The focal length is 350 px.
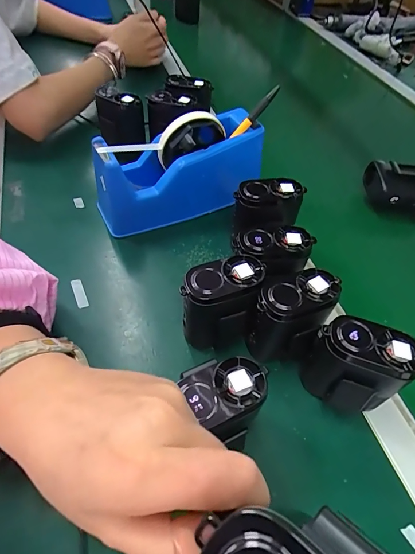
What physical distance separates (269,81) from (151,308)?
126.9cm

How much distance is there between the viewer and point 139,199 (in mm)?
390

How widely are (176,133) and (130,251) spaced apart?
5.55 inches

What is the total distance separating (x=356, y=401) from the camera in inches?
10.75

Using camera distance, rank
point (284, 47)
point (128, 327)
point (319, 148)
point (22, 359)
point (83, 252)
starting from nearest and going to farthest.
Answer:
point (22, 359), point (128, 327), point (83, 252), point (284, 47), point (319, 148)

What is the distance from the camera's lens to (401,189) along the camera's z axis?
470mm

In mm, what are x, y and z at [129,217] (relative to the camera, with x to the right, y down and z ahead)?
(-90, -70, 404)

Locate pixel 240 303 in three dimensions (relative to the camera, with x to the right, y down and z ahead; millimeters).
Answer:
(26, 21, 278)

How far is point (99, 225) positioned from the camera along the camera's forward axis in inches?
16.55

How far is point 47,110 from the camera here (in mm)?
500

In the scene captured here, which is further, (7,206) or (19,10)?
(19,10)

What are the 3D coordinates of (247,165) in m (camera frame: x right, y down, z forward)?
(0.050, -0.139, 0.433)

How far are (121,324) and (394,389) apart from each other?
238 millimetres

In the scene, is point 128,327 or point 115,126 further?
point 115,126

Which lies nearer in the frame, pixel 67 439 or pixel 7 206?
pixel 67 439

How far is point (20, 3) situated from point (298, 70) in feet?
3.00

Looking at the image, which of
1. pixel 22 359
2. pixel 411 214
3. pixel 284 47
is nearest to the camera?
pixel 22 359

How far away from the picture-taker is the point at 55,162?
0.51 meters

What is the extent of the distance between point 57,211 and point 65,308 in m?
0.15

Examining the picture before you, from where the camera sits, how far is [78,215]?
0.43 m

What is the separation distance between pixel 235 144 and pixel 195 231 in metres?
0.11

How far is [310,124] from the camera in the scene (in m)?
1.47

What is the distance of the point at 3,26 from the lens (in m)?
0.40
